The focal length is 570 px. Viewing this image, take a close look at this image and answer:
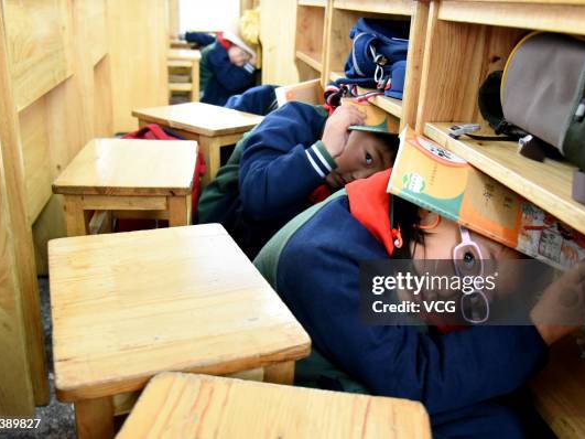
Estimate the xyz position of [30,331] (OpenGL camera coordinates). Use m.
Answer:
(-0.67, -0.28, -1.46)

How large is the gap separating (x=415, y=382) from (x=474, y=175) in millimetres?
346

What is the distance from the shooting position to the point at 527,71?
81cm

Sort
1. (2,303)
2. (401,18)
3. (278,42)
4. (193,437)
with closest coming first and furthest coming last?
(193,437) < (2,303) < (401,18) < (278,42)

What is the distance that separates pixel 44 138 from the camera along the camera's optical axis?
6.61 ft

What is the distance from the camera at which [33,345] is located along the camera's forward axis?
147cm

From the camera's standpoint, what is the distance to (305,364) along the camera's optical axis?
3.32 feet

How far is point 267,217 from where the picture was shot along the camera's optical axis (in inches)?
63.6

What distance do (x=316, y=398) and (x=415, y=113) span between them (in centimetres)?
65

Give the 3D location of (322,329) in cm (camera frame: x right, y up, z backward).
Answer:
(5, -18, -96)

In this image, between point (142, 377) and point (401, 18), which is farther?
point (401, 18)

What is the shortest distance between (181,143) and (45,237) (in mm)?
701

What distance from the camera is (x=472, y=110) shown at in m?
1.09

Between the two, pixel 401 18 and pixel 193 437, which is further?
pixel 401 18

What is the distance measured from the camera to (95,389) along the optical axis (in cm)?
69

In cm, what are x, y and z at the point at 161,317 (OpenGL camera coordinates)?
(-19, -14, -82)

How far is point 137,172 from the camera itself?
1.55 m

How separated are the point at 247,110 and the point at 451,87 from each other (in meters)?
1.53

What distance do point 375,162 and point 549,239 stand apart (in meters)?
0.63

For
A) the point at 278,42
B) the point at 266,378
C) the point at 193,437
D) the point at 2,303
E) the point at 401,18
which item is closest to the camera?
the point at 193,437

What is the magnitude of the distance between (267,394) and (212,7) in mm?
4696

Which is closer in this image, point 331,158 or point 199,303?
point 199,303

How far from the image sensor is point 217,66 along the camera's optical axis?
12.2 ft
